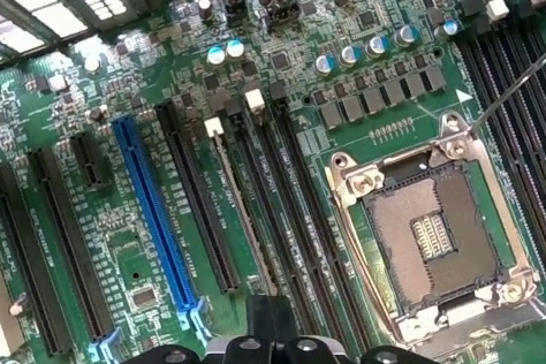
Give the depth of the CPU socket relative to the camera.
Answer:
21.2cm.
Width across the CPU socket, please.
Answer:
7.8cm.
